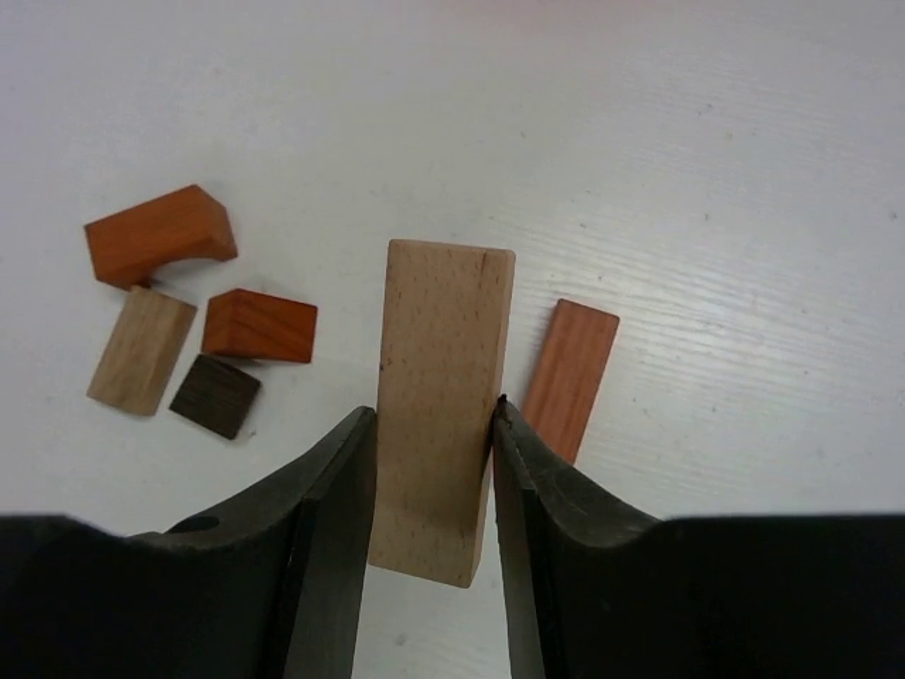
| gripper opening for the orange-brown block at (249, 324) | 3 centimeters |
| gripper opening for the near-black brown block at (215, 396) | 3 centimeters |
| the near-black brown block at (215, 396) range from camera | 26 centimeters |
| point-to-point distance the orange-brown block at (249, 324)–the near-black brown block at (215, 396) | 4 centimeters |
